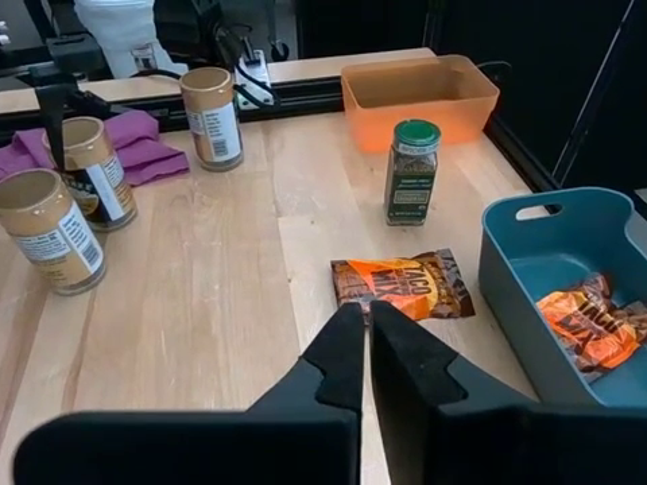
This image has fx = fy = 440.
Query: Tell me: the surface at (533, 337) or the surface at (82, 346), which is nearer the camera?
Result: The surface at (533, 337) is closer to the camera.
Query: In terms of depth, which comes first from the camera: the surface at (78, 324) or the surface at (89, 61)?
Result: The surface at (89, 61), by the look of it.
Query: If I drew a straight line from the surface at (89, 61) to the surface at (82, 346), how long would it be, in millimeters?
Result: It comes to 236 millimetres.
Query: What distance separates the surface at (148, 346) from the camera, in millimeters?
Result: It's about 377 millimetres away.
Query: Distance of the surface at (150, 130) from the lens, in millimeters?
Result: Close to 571 millimetres.
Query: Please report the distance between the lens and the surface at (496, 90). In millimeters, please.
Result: Approximately 547 millimetres.
